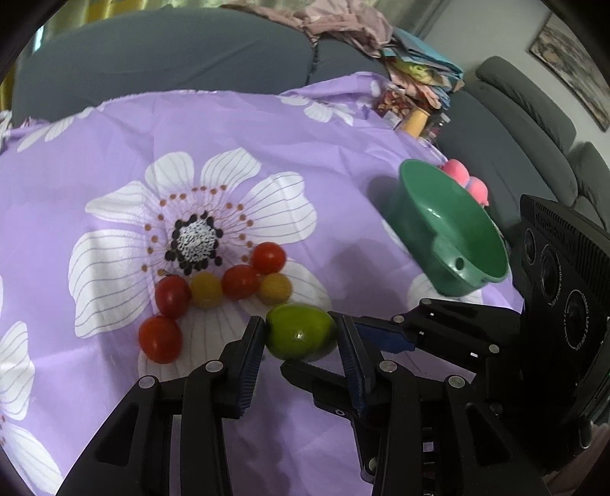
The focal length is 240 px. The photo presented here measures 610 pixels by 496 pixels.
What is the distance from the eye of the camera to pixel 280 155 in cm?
28.8

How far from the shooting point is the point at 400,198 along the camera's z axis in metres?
0.241

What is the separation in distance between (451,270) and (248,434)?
0.702 ft

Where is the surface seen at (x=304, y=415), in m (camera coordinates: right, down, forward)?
(0.001, 0.110, 0.142)

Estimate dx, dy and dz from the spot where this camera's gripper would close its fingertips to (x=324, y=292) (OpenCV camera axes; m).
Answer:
(0.018, -0.008, 0.074)

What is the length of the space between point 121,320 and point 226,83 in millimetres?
506

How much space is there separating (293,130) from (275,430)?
393 mm

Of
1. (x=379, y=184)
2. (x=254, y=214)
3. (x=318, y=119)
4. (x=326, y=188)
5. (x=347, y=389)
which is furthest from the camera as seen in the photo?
(x=318, y=119)

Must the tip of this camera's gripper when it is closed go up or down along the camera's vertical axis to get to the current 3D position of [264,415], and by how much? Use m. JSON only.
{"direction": "down", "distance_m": 0.071}

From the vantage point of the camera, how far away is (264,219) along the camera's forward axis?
206 mm

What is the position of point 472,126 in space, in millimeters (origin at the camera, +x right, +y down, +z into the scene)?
(613, -494, 584)

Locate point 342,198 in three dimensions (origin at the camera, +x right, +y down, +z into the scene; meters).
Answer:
(0.042, -0.069, 0.247)

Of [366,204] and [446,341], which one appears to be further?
[366,204]

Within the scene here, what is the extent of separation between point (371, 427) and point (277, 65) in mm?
626

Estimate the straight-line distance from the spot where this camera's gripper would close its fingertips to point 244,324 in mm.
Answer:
59

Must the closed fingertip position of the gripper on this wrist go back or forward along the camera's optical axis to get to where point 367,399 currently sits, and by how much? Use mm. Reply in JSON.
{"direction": "back", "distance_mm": 64}

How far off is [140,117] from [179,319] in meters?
0.318

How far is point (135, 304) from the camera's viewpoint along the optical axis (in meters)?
0.135

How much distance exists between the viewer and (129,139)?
0.668 ft

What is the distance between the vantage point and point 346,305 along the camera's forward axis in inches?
8.00

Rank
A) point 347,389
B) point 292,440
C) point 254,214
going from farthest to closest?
point 254,214
point 292,440
point 347,389

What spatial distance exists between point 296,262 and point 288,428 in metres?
0.137

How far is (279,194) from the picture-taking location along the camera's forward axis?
215mm

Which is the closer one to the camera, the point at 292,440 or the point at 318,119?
the point at 292,440

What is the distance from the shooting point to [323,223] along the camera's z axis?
0.761ft

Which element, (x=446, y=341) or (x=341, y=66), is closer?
(x=446, y=341)

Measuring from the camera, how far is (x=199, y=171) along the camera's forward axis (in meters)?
0.201
